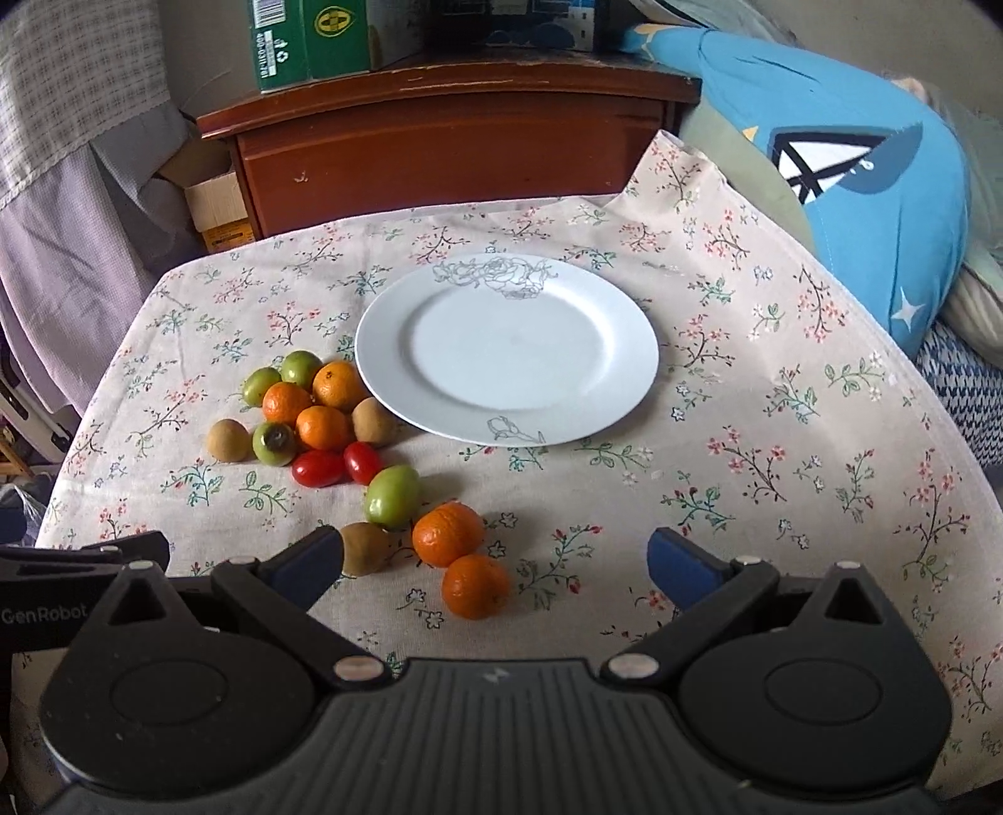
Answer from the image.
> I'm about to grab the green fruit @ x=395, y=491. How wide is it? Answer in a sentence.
A grasp on the green fruit @ x=395, y=491 requires a jaw opening of about 2.8 cm.
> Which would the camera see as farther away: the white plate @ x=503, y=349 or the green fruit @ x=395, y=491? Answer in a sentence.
Checking the white plate @ x=503, y=349 against the green fruit @ x=395, y=491, the farther from the camera turns out to be the white plate.
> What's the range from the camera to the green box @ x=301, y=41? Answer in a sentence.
The camera is separated from the green box @ x=301, y=41 by 28.4 cm.
